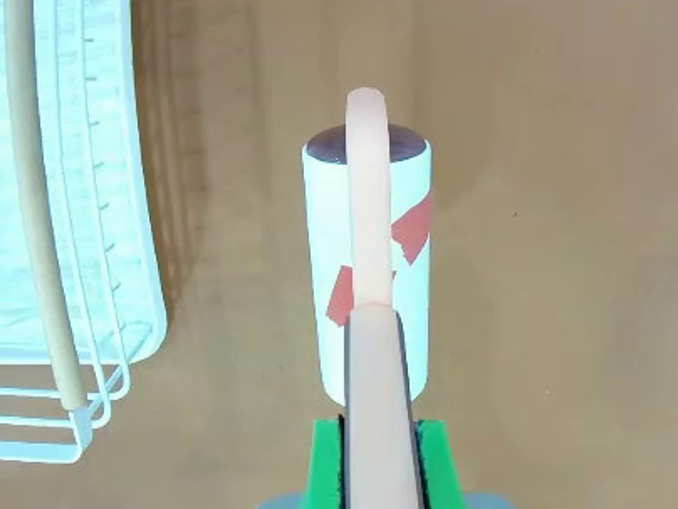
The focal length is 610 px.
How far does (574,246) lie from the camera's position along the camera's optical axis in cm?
35.7

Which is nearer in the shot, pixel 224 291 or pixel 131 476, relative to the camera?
pixel 224 291

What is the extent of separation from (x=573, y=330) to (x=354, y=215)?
25.9cm

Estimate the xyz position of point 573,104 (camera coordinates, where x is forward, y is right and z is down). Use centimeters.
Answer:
(33.4, 13.6, -9.1)

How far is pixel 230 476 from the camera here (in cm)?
43.7

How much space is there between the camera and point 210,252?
388 millimetres

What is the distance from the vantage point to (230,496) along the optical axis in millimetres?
442

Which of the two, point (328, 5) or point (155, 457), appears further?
point (155, 457)

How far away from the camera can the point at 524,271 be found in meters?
0.37

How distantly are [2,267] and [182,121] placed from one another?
18.4cm

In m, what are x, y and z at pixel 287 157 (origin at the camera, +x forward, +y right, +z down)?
(0.365, -0.031, -0.059)

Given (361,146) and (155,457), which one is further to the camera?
(155,457)

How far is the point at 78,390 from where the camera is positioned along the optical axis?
0.813 feet

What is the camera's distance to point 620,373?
1.234ft

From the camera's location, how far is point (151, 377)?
0.42 metres

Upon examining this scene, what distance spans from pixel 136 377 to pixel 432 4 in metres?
0.32

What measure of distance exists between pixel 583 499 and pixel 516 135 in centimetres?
27.5
